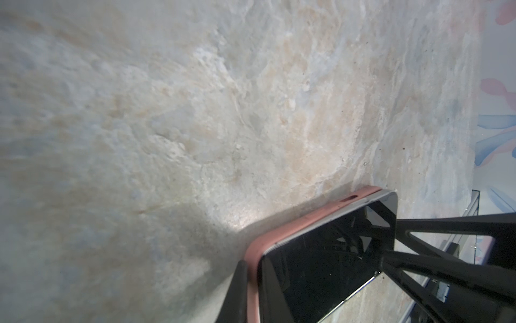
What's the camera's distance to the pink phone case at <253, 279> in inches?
3.5
